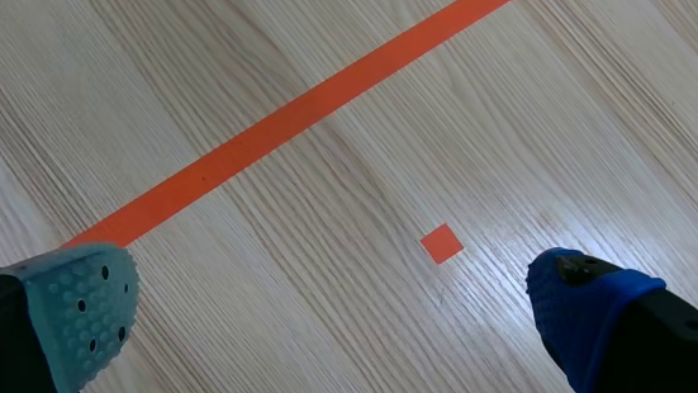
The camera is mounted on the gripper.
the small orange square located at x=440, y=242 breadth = 20 millimeters
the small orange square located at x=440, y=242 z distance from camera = 306 millimeters
